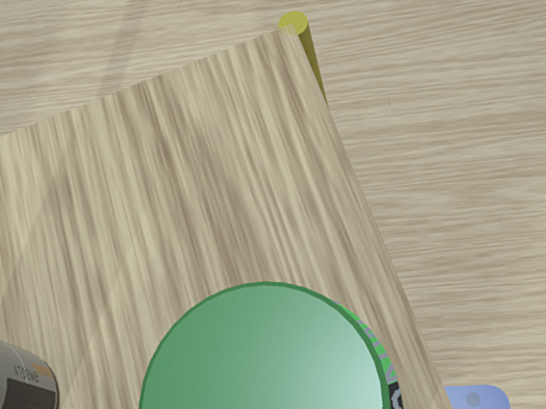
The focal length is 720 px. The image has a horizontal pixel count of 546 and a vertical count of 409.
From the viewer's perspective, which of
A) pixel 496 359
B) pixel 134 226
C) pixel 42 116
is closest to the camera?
pixel 134 226

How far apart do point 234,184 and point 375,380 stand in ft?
0.577

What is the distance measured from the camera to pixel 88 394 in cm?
33.7

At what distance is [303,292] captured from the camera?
0.727 feet

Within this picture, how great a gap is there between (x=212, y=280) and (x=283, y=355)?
0.447ft

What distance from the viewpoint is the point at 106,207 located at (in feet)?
1.227

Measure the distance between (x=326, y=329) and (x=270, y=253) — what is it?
13.3 cm

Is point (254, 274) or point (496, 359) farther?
point (496, 359)

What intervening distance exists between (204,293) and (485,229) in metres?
0.251

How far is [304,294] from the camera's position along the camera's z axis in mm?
221

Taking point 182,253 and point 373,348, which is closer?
point 373,348

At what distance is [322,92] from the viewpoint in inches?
17.97

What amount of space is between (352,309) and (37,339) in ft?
0.508

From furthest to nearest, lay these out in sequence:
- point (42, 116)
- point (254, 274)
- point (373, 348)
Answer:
point (42, 116), point (254, 274), point (373, 348)

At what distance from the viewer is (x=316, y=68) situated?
0.431 metres

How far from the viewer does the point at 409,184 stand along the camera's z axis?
53.7 centimetres

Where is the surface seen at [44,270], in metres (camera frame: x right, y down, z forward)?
(-0.116, 0.034, 0.367)

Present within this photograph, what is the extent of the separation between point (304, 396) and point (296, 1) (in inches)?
18.60

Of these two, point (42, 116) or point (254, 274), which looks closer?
point (254, 274)

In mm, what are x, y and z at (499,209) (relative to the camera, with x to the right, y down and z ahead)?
(163, 3, 517)

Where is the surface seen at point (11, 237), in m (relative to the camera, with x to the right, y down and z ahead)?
(-0.138, 0.017, 0.378)

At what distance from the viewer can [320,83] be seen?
0.446m

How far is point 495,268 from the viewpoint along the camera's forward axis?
1.644 feet
